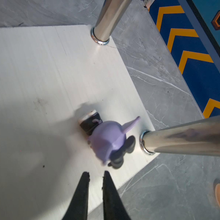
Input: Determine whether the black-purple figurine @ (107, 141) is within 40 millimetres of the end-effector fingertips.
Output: Yep
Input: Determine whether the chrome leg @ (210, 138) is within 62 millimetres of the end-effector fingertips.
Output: Nope
